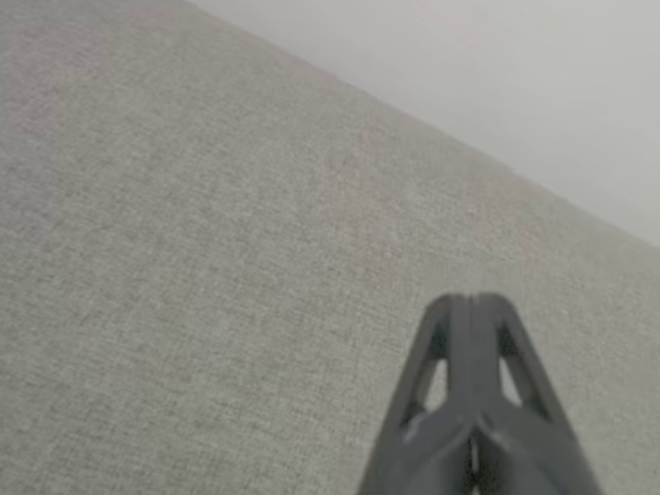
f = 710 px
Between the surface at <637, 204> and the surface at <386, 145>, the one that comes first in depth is the surface at <386, 145>.
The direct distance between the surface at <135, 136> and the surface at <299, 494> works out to 180 mm.
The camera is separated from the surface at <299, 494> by 228 mm.
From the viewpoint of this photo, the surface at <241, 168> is 340 mm away.
